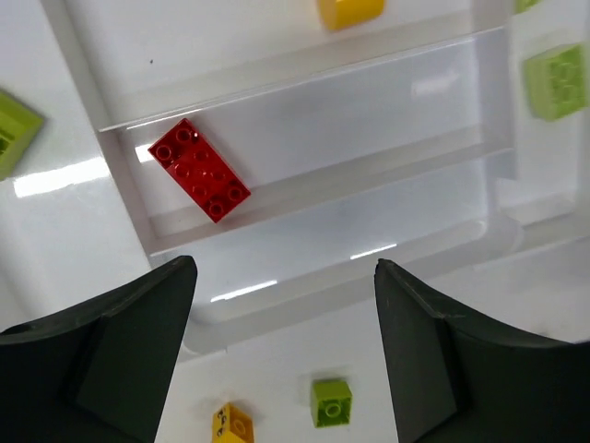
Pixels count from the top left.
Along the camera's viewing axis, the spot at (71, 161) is 24 centimetres out.
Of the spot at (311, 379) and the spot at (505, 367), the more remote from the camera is the spot at (311, 379).
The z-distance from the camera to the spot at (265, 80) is 24 centimetres.
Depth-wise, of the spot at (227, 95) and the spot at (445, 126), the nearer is the spot at (227, 95).
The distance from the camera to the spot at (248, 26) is 23 centimetres.
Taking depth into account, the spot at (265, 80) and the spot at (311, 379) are 25 centimetres apart.
